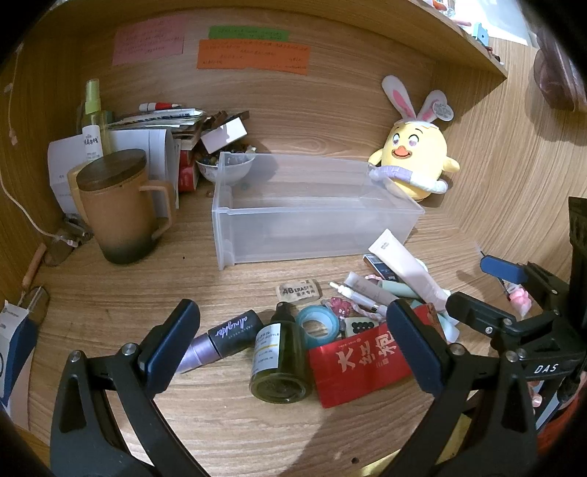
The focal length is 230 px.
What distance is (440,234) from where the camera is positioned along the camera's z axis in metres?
0.365

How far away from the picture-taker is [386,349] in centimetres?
16.1

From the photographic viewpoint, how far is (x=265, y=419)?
0.423ft

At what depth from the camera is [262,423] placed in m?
0.126

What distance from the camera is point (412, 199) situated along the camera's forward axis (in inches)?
11.07

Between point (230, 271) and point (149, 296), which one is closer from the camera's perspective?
point (149, 296)

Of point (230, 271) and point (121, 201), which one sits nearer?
point (121, 201)

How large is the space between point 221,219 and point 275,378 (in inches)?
5.59

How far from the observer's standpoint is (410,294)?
0.226 meters

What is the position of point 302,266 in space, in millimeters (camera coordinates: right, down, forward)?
(10, 34, 263)

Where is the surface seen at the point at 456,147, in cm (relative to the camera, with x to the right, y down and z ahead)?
(35.8, -20.0, 37.5)

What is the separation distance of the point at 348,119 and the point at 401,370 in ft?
1.527

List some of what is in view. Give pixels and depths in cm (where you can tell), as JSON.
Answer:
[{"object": "carton", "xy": [12, 349]}, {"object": "wall notes", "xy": [252, 54], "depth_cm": 30.4}, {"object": "lidded brown mug", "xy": [118, 208], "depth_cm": 17.5}, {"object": "bowl", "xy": [224, 170]}, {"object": "clear bin", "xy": [316, 216]}]

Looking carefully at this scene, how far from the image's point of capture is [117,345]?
0.144 meters

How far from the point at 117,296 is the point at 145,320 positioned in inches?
2.04

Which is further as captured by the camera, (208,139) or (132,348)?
(208,139)

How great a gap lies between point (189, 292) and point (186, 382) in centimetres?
9.5

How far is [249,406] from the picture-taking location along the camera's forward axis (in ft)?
0.444
